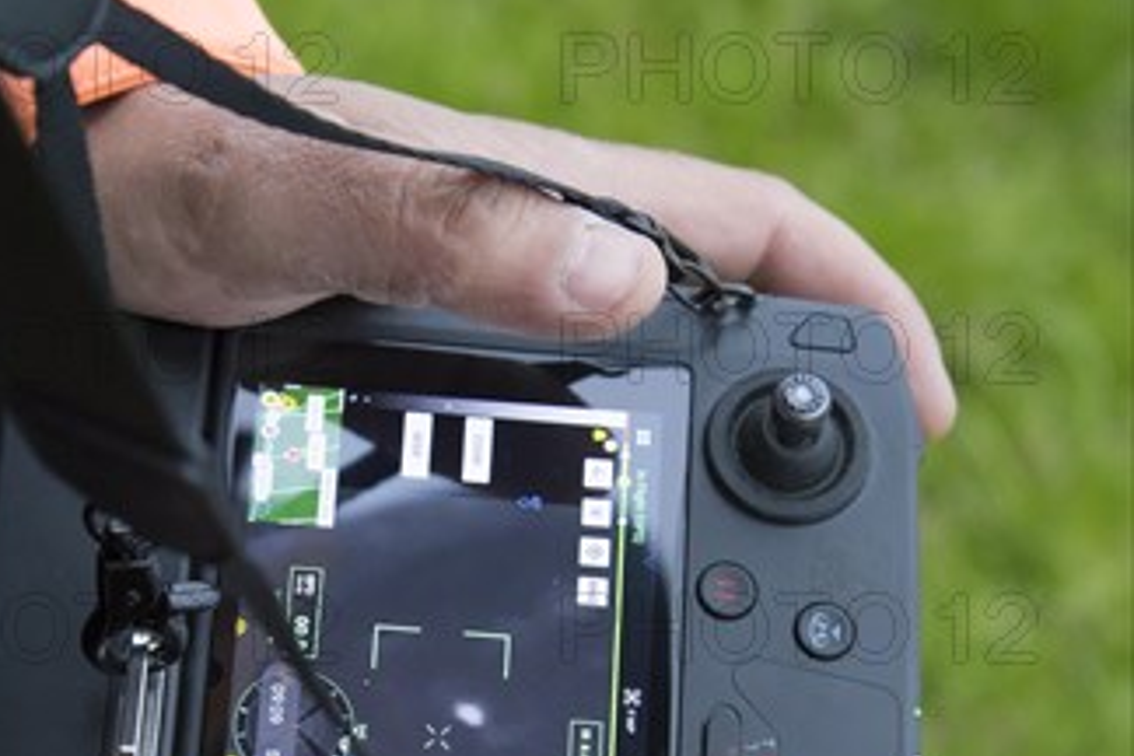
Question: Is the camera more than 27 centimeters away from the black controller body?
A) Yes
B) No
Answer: A)

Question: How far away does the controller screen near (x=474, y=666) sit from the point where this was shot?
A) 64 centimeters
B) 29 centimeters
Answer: A)

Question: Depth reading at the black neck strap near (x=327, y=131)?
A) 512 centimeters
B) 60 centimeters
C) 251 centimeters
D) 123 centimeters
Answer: B)

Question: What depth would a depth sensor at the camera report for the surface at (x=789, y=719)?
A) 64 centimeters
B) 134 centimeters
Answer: A)

